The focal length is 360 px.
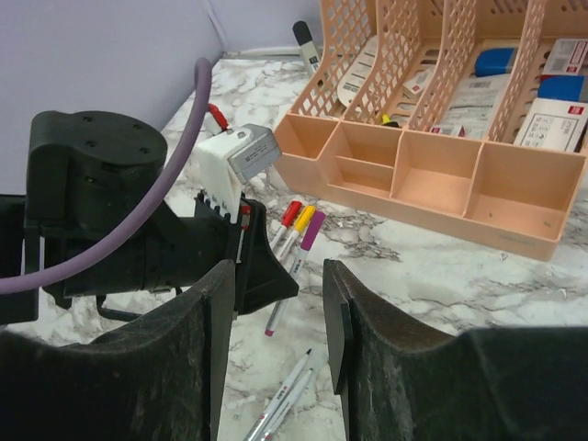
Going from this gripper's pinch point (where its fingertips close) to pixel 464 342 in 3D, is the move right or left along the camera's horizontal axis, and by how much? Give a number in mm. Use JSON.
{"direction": "right", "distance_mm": 23}

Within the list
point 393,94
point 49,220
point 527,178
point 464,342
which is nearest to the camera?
point 464,342

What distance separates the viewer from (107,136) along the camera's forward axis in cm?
20.2

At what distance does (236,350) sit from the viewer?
42.1 centimetres

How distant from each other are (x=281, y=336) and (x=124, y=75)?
1.872 feet

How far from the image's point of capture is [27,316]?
8.39 inches

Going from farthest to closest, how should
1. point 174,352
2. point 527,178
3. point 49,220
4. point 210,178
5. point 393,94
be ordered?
point 393,94
point 527,178
point 210,178
point 49,220
point 174,352

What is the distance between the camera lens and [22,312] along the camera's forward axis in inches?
8.26

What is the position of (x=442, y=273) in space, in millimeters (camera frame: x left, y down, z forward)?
(-155, 54, 382)

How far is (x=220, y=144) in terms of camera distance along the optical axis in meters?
0.26

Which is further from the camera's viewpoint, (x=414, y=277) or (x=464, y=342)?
(x=414, y=277)

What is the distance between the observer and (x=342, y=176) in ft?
1.53

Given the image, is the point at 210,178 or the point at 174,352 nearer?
the point at 174,352

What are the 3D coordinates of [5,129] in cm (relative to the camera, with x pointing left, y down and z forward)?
(44.7, -14.4, 55.2)

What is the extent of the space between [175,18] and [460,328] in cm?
74.7

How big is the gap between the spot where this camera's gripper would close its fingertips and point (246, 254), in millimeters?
144

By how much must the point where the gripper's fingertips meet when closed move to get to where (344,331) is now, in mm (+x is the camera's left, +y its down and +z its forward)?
(-18, 7, -64)

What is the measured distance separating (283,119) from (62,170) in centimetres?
31.9

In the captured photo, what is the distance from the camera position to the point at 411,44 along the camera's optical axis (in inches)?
21.14

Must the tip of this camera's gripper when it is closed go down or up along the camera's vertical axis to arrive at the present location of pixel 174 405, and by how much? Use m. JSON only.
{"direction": "down", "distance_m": 0.016}

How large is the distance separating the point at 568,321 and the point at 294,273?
0.25 meters

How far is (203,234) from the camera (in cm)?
27.3

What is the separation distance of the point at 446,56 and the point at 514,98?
0.312 feet

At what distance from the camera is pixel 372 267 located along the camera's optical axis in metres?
0.41

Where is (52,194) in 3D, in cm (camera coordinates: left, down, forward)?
(13.2, -1.5, 19.4)

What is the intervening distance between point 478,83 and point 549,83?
82 mm
